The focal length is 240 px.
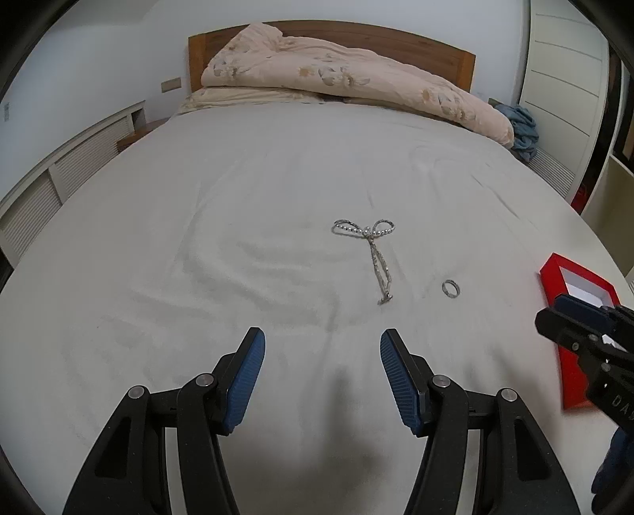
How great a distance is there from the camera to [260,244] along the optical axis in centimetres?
24.8

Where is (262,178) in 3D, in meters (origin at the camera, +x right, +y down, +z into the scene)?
(-0.093, -0.139, 0.350)

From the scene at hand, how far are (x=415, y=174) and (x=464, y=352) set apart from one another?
34.1cm

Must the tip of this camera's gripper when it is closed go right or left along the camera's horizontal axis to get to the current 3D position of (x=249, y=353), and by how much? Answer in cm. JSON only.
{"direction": "left", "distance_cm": 3.1}

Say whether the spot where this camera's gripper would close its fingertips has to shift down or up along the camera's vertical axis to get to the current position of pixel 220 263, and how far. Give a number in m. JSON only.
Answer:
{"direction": "up", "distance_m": 0.040}

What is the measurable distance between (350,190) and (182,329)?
0.908 ft

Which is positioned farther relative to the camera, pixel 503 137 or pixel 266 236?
pixel 503 137

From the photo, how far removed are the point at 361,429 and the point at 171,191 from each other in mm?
407

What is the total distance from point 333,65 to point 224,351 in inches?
46.96

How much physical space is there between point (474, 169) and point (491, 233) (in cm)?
30.1

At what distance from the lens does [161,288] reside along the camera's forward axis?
0.660 ft

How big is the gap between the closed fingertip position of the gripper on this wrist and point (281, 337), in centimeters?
6.0

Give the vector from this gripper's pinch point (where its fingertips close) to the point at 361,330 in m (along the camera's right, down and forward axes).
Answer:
(0.031, 0.013, 0.056)

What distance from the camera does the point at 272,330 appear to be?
18.2 centimetres

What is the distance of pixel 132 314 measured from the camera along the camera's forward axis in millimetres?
177

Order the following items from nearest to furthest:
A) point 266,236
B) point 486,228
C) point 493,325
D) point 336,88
point 493,325, point 266,236, point 486,228, point 336,88

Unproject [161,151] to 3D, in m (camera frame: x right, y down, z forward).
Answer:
(-0.428, -0.315, 0.491)

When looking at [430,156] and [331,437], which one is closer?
[331,437]

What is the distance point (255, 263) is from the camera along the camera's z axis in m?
0.229

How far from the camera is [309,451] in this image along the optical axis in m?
0.123

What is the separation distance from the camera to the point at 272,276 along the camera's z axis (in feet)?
0.721

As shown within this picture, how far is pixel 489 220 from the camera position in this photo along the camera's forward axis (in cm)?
32.1

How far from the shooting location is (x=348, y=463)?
11.7cm

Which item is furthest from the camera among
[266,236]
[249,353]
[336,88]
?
[336,88]

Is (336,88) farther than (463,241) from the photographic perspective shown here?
Yes

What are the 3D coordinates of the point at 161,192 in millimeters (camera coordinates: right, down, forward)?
(-270, -129, 329)

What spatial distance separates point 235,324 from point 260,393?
2.39 inches
